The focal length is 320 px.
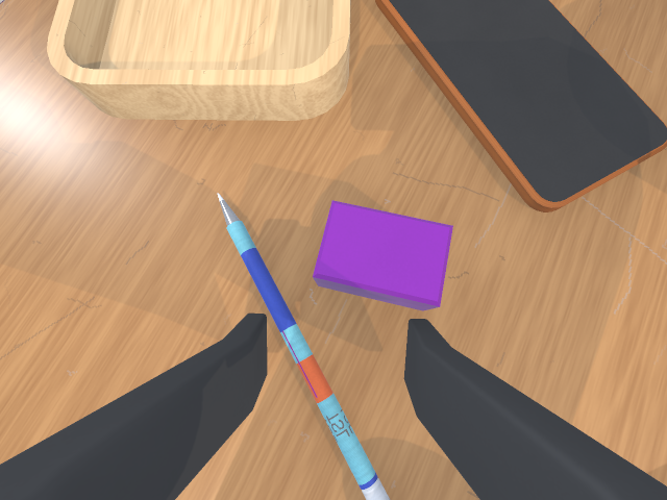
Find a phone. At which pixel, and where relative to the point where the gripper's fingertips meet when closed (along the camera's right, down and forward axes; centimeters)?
(530, 93), offset (8.6, -10.3, 2.9)

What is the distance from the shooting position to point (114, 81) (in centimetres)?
13.4

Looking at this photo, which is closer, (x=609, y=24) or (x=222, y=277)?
(x=222, y=277)

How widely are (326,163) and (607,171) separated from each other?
116 millimetres

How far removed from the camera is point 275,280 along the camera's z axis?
135 millimetres

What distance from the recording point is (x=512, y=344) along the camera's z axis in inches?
4.94

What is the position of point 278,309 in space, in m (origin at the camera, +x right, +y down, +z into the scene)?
(-0.021, 0.023, 0.125)

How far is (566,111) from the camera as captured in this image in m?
0.139

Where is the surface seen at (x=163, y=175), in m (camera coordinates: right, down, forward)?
(-0.078, -0.034, 0.148)

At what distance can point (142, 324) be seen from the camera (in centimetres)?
13.2

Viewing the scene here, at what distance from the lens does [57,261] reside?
0.140 meters

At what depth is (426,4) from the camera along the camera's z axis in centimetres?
15.6

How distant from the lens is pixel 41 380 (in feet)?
0.422

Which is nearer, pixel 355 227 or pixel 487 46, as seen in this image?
pixel 355 227

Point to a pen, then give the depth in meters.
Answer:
(304, 359), 0.120 meters

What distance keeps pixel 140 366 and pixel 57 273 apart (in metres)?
0.056

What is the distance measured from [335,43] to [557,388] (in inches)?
6.35

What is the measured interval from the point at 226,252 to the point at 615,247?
16.2 cm

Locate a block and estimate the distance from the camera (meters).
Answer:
[384, 256], 0.108 meters

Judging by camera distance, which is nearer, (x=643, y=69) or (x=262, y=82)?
(x=262, y=82)
